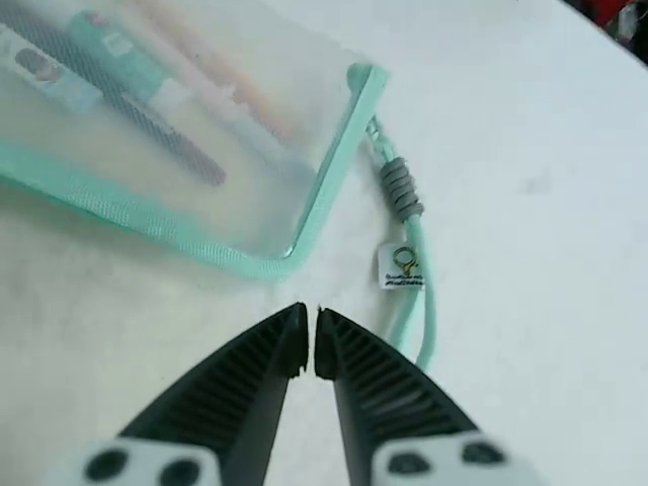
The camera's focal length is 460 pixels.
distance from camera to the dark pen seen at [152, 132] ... 0.22 metres.
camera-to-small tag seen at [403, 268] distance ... 0.25 metres.
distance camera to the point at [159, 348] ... 0.20 metres.
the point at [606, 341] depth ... 0.30 metres.
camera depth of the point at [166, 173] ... 0.22 metres.
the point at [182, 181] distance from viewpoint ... 0.22 metres.
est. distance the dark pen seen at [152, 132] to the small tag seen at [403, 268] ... 0.15 metres.
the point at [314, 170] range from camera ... 0.25 metres.
